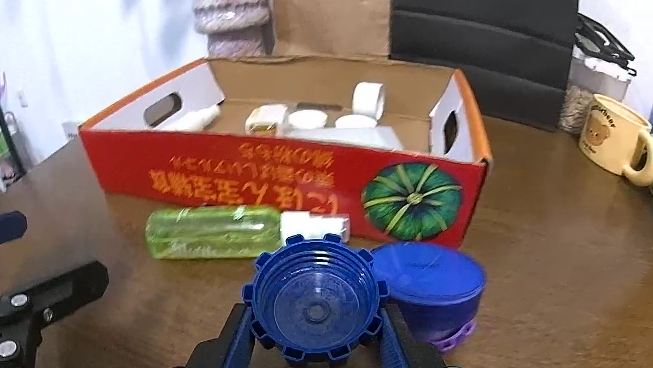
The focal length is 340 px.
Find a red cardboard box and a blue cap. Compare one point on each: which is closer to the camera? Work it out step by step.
Red cardboard box: pixel (419, 191), depth ≈ 18.5 cm
Blue cap: pixel (316, 298), depth ≈ 12.6 cm
Depths: 12.6 < 18.5
Answer: blue cap
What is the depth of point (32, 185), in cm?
31.3
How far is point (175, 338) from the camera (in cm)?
16.7
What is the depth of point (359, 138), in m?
0.244
